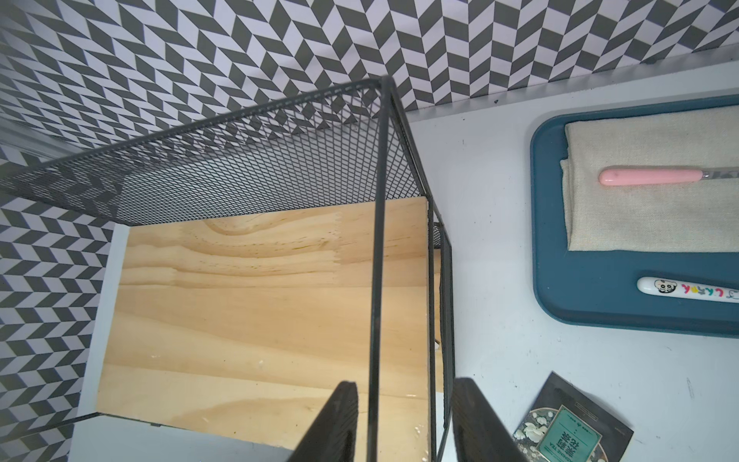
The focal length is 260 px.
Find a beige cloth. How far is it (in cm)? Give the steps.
Pixel: (683, 217)
Endpoints: (650, 116), (650, 251)
Size in the image = 251 - 116 = 135 px
Actual size ~ 15.0 cm
Depth = focal length * actual size / size in the image = 260 * 15.0 / 135 = 28.9 cm
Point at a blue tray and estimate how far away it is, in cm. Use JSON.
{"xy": [586, 291], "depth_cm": 28.2}
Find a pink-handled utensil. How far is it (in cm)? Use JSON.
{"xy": [614, 177], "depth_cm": 28.6}
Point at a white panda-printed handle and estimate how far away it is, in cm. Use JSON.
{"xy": [666, 287], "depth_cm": 25.5}
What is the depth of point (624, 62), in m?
0.313
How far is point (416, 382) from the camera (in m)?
0.162
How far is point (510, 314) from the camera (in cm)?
30.0
